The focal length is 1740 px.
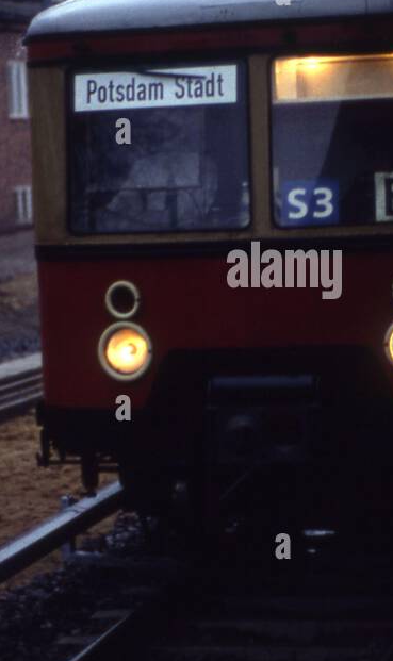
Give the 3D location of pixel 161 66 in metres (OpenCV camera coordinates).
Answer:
(-0.17, -1.26, 8.30)

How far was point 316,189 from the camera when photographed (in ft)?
26.5

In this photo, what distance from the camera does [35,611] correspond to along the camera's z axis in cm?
874

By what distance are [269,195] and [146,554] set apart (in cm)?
242

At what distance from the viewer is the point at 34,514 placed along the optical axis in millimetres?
11191

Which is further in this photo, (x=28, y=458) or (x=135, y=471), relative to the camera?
(x=28, y=458)

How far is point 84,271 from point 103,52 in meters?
1.05

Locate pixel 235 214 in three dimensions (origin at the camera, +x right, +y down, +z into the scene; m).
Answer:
(0.19, -0.55, 8.18)

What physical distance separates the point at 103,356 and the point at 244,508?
105 cm

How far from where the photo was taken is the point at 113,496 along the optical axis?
9666mm

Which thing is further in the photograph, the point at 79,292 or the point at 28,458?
the point at 28,458

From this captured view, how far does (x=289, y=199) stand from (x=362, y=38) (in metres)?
0.82

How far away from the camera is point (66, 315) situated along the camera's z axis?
334 inches

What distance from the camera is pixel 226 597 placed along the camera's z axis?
8613 millimetres

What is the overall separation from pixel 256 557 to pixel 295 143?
2.30 m

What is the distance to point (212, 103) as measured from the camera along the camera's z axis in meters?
8.20

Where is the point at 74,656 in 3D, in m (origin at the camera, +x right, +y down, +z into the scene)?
(-0.54, 1.43, 7.67)

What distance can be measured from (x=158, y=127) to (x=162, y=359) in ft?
3.63

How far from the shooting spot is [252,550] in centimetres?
918

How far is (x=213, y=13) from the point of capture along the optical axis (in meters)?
8.18

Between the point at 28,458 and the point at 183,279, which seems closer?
the point at 183,279
